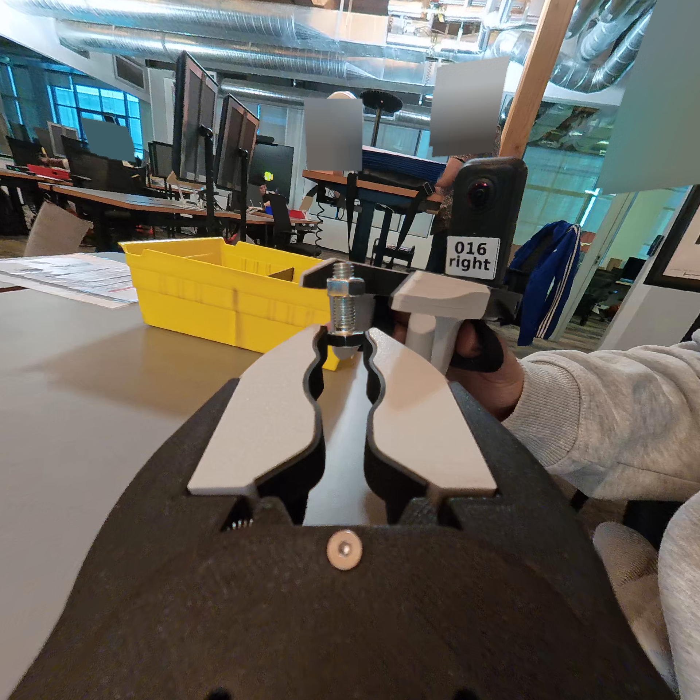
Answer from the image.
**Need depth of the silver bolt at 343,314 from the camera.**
Roughly 130mm.

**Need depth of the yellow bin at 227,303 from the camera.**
Roughly 350mm.

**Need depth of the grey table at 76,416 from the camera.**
Roughly 230mm.

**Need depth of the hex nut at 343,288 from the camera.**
Roughly 123mm.

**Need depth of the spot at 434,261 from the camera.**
Roughly 1725mm.

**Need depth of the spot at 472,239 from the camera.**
Roughly 217mm.

